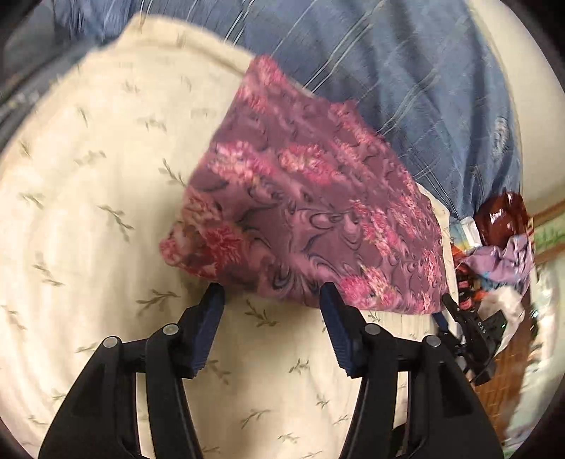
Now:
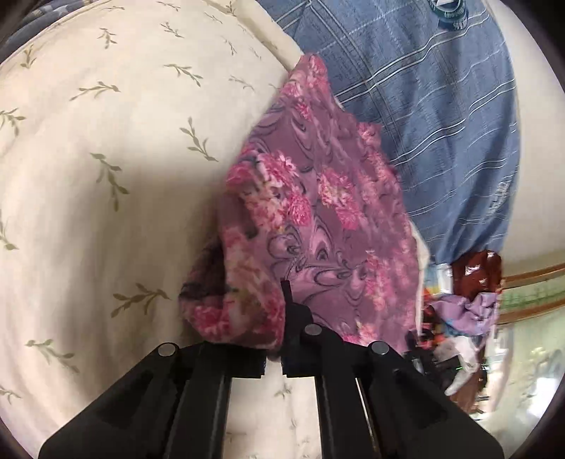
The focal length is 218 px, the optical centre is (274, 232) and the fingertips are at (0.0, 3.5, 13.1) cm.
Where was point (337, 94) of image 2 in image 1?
[305, 85]
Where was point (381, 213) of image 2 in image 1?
[367, 172]
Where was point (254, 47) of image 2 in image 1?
[211, 72]
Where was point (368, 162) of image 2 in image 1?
[344, 131]
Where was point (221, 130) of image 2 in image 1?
[193, 160]
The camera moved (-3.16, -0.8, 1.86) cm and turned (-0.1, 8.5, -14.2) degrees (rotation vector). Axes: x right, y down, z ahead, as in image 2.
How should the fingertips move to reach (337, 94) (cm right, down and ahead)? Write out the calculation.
Same point in image 1: (305, 85)
Lens distortion: large, but it has little effect on this depth
Corrected for the turn = (305, 85) rotated by (0.1, -8.5, 14.2) degrees = (307, 96)
Shift in x = 307 - 337 = -30 px
Pixels from centre = 307 - 274 = 33 px
Depth = (focal length × move right - pixels from centre × move ahead) / shift = (218 × (-3.16) - 33 × 1.86) / (-30) = (-688.88 - 61.38) / (-30) = -750.26 / (-30) = 25.0 cm
Right of the camera ≈ 8.9 cm
Down from the camera ≈ -19.3 cm
Offset = (right, down, depth) - fingertips = (8.9, -19.3, 25.0) - (0.0, 3.5, 13.1) = (8.9, -22.8, 11.9) cm
If I closed now, would that point be between the fingertips? no
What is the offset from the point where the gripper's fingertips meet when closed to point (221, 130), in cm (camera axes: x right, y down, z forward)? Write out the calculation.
Same point in image 1: (193, 160)
Lens distortion: large, but it has little effect on this depth
Corrected for the turn = (193, 160) rotated by (0.1, -8.5, 14.2) degrees = (176, 132)
Shift in x = 176 - 221 = -45 px
Pixels from centre = 176 - 274 = -98 px
Depth = (focal length × move right - pixels from centre × move ahead) / shift = (218 × (-3.16) - (-98) × 1.86) / (-45) = (-688.88 - (-182.28)) / (-45) = -506.6 / (-45) = 11.3 cm
Right of the camera ≈ -3.0 cm
Down from the camera ≈ -5.9 cm
Offset = (right, down, depth) - fingertips = (-3.0, -5.9, 11.3) - (0.0, 3.5, 13.1) = (-3.0, -9.4, -1.8) cm
If I closed now, would that point be between the fingertips? no
